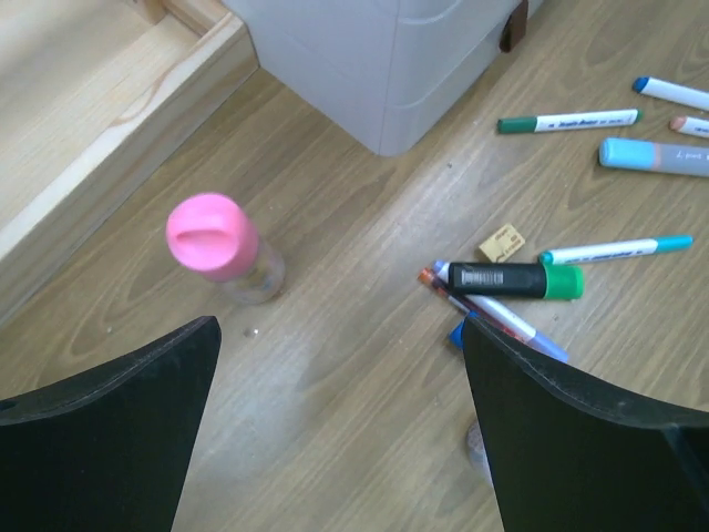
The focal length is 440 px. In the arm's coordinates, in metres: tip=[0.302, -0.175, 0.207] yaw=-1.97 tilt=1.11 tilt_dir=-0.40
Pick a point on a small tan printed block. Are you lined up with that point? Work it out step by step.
Small tan printed block: pixel (505, 241)
Spot straight below the gripper: (347, 354)
Offset right in the image: about 0.123 m
Offset up in the image: about 0.086 m
Image right, in the arm's axes = (cos(yaw), sin(yaw)) = (cos(-1.97), sin(-1.97)) = (-0.389, -0.921)
Image up, in the arm's axes = (-sin(yaw), cos(yaw)) = (0.921, -0.389)
Move = offset right * image right + offset up * image up = 0.123 * (-0.389, -0.921) + 0.086 * (0.921, -0.389) = (0.031, -0.147) m
Goal = tip + move = (0.302, -0.175) + (0.031, -0.147) = (0.333, -0.322) m
Length of the move = sqrt(0.031^2 + (-0.147)^2) = 0.150 m
Lined up (within 0.02 m)? 0.150 >= 0.02, so no
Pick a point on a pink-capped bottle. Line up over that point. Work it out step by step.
Pink-capped bottle: pixel (213, 237)
Spot straight below the gripper: (347, 354)
Offset right in the image: about -0.066 m
Offset up in the image: about 0.051 m
Image right, in the arm's axes = (cos(yaw), sin(yaw)) = (cos(-1.97), sin(-1.97)) = (-0.389, -0.921)
Image up, in the arm's axes = (-sin(yaw), cos(yaw)) = (0.921, -0.389)
Move = offset right * image right + offset up * image up = -0.066 * (-0.389, -0.921) + 0.051 * (0.921, -0.389) = (0.073, 0.041) m
Goal = tip + move = (0.302, -0.175) + (0.073, 0.041) = (0.375, -0.134) m
Length of the move = sqrt(0.073^2 + 0.041^2) = 0.084 m
Already lined up (within 0.02 m)? 0.084 >= 0.02, so no
